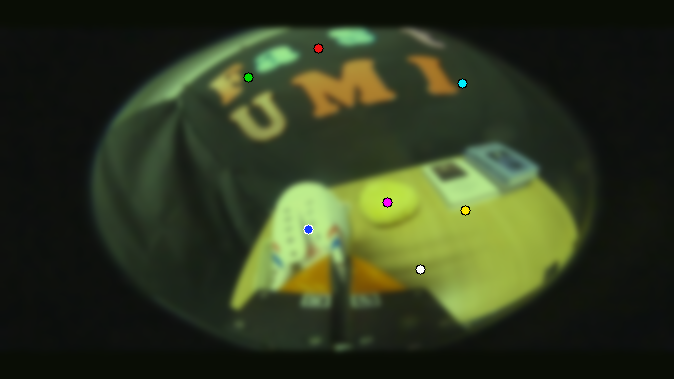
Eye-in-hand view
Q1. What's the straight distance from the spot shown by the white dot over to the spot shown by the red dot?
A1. 68.4 cm

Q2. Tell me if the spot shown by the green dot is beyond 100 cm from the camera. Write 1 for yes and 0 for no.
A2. 0

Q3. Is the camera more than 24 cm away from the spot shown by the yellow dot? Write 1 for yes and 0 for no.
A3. 1

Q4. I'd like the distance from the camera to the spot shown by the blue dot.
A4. 14.9 cm

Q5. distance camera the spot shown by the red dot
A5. 41.2 cm

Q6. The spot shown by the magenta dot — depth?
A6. 36.2 cm

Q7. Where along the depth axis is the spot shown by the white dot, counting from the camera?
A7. 27.0 cm

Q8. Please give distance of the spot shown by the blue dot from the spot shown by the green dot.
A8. 63.3 cm

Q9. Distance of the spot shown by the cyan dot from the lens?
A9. 40.6 cm

